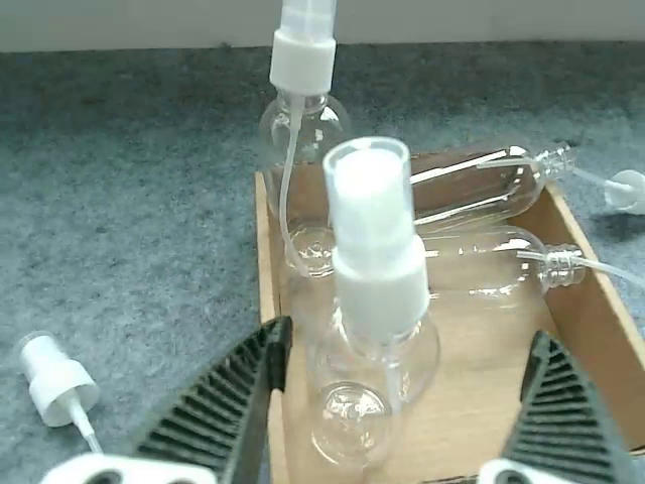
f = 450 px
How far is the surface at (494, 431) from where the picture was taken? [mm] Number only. 204
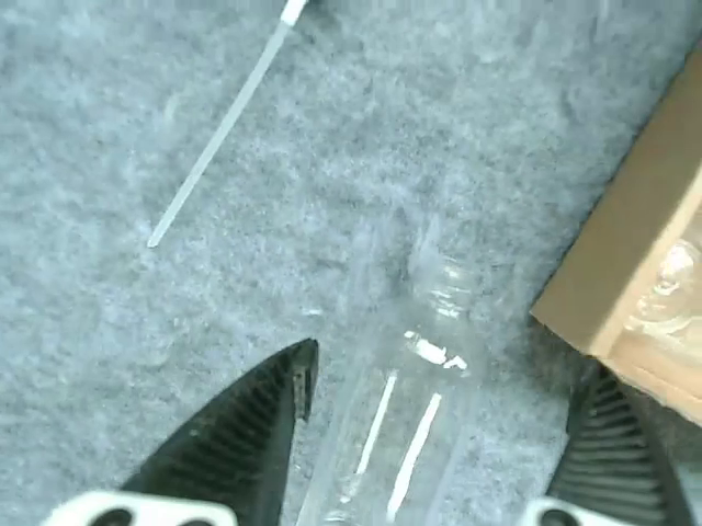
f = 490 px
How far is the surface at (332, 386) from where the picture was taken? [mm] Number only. 175
